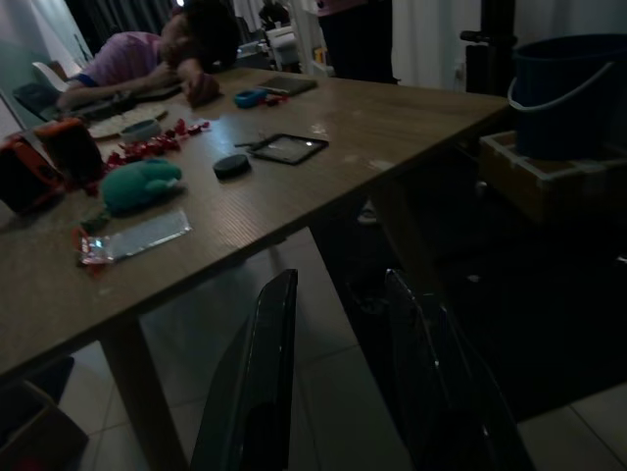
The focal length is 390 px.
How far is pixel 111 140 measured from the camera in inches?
32.58

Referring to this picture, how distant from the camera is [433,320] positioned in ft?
0.264

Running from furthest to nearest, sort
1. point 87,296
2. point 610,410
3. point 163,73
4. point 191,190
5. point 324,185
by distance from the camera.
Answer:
point 163,73 → point 610,410 → point 191,190 → point 324,185 → point 87,296

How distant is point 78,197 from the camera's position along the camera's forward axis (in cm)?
58.5

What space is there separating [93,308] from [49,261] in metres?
0.143

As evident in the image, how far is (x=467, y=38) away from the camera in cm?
138.7

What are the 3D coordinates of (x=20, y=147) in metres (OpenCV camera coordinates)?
(-0.423, -0.131, 0.559)

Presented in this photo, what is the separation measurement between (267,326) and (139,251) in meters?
0.370

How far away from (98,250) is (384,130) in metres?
0.371

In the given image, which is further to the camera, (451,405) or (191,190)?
(191,190)

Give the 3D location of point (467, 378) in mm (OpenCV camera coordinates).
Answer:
(27, 25, 70)

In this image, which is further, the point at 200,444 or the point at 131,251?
the point at 131,251

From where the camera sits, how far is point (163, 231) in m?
0.431

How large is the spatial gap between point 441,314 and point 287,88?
79.0cm

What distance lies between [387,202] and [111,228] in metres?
0.385

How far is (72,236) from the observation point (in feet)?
1.554

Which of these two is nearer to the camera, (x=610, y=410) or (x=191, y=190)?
(x=191, y=190)

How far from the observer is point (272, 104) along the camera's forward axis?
75.3 centimetres

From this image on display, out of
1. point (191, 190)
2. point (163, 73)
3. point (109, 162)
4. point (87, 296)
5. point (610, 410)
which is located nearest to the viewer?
point (87, 296)

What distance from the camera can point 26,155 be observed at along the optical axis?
56.5cm

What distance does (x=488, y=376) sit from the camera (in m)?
0.072

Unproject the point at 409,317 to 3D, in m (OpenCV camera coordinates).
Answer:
(0.021, 0.018, 0.090)

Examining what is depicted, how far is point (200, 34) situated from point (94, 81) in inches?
13.75
